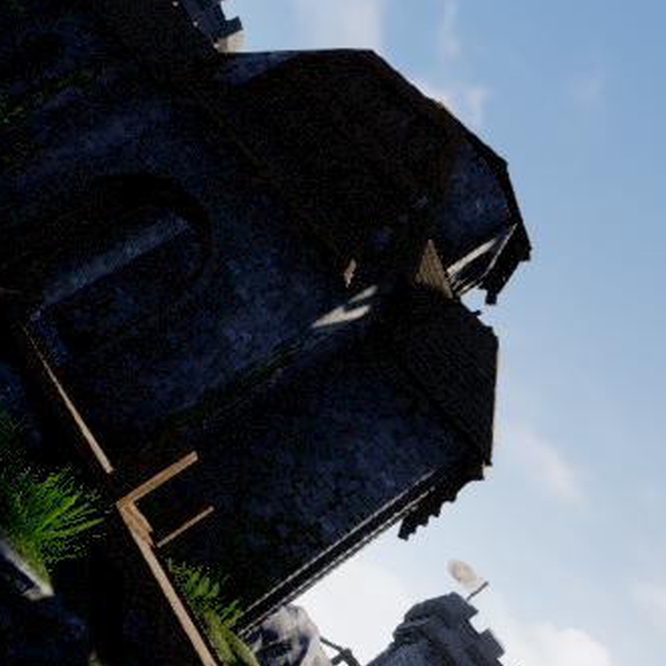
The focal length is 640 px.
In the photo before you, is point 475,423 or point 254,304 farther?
point 475,423

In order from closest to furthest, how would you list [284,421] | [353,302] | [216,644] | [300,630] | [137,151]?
[216,644] → [353,302] → [137,151] → [284,421] → [300,630]

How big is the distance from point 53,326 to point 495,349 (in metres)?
13.1

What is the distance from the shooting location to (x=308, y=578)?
41.5ft

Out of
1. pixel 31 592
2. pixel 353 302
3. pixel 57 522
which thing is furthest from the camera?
pixel 353 302

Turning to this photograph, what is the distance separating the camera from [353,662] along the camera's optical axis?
4400 cm

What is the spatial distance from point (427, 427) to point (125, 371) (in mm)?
6357

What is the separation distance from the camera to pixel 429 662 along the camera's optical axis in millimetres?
41400

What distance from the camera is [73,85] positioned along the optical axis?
16.6 meters

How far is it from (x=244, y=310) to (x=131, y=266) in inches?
443

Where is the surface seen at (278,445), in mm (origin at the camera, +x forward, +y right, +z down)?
(13083, -1160, 2241)

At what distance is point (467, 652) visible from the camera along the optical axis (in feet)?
135

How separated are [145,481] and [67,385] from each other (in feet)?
12.6

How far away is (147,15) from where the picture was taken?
1917 cm

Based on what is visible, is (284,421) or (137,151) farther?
(284,421)

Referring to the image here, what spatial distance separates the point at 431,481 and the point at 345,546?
7.29 feet

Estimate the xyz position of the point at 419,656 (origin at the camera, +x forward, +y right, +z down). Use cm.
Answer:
(4145, 492, 1959)

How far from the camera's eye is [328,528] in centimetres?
1251

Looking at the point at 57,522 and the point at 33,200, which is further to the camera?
the point at 33,200

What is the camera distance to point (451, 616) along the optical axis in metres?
41.8

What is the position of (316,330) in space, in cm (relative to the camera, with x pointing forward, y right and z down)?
(1130, -34, -6)

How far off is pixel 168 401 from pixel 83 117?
33.5ft

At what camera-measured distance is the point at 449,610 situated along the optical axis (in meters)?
42.1
